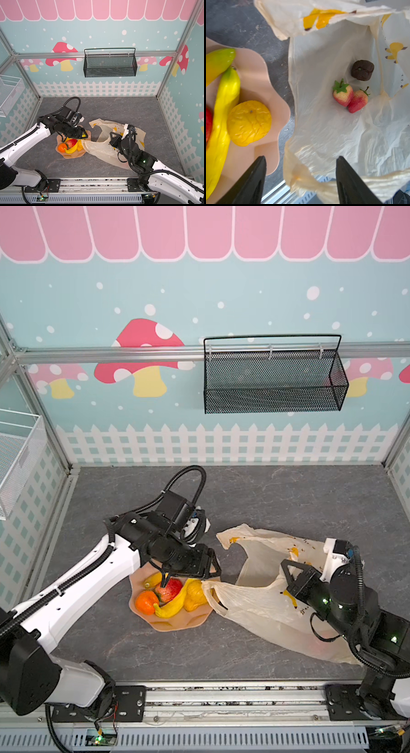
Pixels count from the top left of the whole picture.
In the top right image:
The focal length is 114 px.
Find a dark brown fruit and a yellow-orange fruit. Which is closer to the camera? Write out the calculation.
Dark brown fruit: at (362, 69), depth ≈ 33.4 cm
Yellow-orange fruit: at (249, 122), depth ≈ 16.2 cm
Depths: 16.2 < 33.4
Closer: yellow-orange fruit
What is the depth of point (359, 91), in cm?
35.5
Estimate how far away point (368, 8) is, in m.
0.09
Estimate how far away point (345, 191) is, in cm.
7.9
